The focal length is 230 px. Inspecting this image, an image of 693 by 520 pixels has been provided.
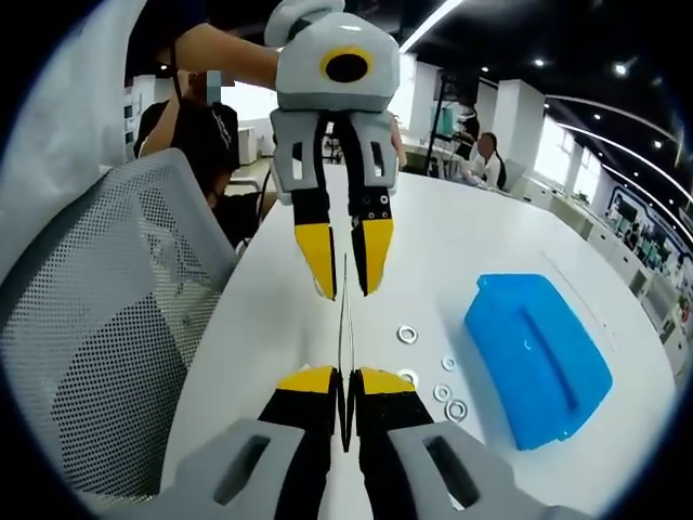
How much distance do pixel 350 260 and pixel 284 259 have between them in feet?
0.262

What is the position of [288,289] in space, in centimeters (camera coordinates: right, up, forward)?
(-6.1, -2.5, 22.6)

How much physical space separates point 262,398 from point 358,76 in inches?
8.46

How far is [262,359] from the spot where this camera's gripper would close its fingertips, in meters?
0.080

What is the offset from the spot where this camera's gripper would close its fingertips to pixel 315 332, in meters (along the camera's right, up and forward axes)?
(-0.032, 0.005, 0.063)

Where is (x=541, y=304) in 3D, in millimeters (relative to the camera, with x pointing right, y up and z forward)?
(231, -48, 199)

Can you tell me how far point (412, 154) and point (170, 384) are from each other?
238.6cm

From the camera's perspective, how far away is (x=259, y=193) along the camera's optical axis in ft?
2.692

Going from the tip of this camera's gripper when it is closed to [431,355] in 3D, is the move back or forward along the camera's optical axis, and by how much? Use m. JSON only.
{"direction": "forward", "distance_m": 0.052}

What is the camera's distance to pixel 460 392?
14.8 cm

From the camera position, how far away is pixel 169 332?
0.608ft

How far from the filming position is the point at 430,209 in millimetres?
464

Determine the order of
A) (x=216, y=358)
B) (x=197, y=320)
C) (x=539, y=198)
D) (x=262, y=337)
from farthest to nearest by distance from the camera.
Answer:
(x=539, y=198)
(x=197, y=320)
(x=262, y=337)
(x=216, y=358)

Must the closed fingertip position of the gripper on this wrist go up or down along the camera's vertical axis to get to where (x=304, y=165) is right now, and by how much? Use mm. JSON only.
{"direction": "up", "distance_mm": 123}

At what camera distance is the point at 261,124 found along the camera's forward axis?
11.173 ft

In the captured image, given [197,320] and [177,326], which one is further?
[197,320]

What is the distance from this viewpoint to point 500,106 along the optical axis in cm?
273.2

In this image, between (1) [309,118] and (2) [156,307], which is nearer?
(1) [309,118]

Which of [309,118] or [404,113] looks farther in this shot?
[404,113]

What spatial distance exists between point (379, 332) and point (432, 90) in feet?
14.790

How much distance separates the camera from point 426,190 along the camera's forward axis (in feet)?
1.962

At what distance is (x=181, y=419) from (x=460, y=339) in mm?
247

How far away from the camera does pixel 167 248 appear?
18.9 centimetres

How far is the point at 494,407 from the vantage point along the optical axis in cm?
13.2

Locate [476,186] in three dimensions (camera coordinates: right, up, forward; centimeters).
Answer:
(124.3, 75.9, 188.3)

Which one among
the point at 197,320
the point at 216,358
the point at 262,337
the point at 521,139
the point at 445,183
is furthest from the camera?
the point at 521,139

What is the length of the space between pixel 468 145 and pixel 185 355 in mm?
2232
